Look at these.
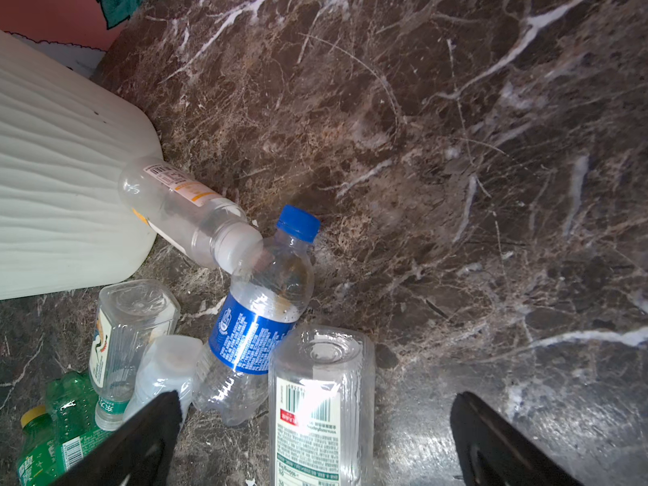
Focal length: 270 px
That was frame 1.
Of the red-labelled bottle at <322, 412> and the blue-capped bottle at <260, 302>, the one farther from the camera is the blue-capped bottle.
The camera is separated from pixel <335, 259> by 21.8 cm.
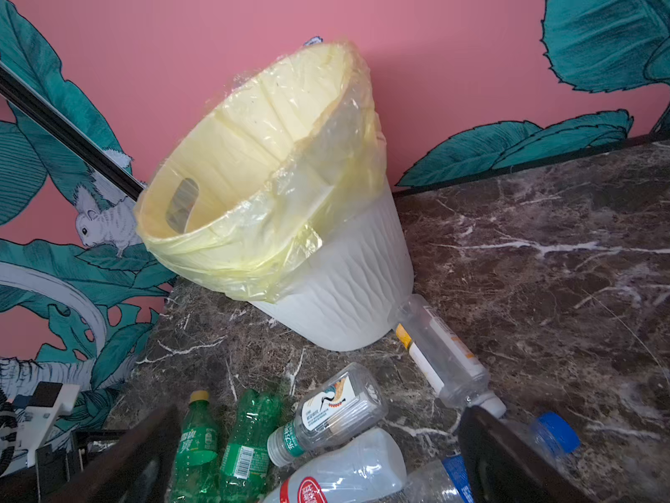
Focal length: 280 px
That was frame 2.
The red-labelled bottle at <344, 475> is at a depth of 28.8 cm.
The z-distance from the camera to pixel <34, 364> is 52.6 cm.
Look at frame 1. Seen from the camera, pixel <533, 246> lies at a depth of 16.6 cm.
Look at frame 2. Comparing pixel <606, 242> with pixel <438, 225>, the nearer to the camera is pixel <606, 242>.
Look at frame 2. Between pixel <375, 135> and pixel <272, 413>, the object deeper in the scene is pixel <272, 413>.
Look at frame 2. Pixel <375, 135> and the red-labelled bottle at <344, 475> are 31.7 cm apart.
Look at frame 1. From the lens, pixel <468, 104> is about 18.4 cm away.
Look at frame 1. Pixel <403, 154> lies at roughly 20.0 cm from the camera.
